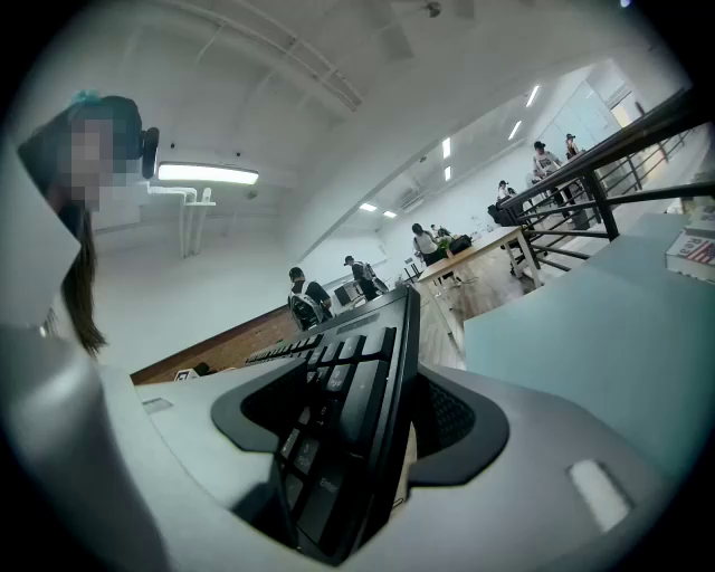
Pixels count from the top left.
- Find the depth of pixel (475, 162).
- Somewhere near 4.098 m.
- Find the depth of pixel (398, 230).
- Somewhere near 5.757 m.
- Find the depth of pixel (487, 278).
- Somewhere near 2.553 m.
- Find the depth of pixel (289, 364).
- Somewhere near 0.090 m.
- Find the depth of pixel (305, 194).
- Somewhere near 3.162 m.
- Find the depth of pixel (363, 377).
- Somewhere near 0.086 m.
